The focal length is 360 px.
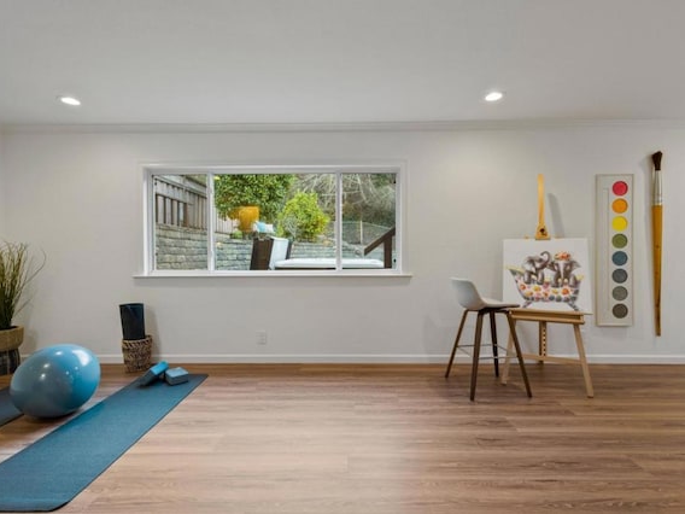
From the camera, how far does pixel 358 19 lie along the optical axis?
191 cm

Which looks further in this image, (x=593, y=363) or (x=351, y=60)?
(x=593, y=363)

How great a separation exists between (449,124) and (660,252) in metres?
2.25

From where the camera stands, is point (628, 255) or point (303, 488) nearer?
point (303, 488)

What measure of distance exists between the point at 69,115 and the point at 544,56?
3.77 m

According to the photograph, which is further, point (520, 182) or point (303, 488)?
point (520, 182)

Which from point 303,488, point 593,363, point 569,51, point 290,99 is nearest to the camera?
point 303,488

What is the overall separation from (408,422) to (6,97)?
383 cm

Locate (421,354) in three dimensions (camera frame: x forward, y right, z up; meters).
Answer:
(3.44, 0.75, -0.92)

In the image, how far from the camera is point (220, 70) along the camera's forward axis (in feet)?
7.95

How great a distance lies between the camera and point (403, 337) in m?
3.45

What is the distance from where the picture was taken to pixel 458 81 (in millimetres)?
2588

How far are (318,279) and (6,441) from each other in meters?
2.34

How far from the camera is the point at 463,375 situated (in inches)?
123

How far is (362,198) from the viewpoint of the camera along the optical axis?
11.8ft

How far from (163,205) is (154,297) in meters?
0.92

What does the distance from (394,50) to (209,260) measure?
2530mm

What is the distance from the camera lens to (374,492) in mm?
1586

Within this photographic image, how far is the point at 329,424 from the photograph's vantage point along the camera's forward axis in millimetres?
2215

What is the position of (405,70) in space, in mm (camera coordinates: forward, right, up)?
(2430, 426, 1253)

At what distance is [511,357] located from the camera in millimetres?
3082

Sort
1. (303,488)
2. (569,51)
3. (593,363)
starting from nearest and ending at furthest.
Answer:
(303,488) → (569,51) → (593,363)

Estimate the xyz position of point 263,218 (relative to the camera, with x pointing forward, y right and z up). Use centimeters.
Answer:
(364, -80, 38)
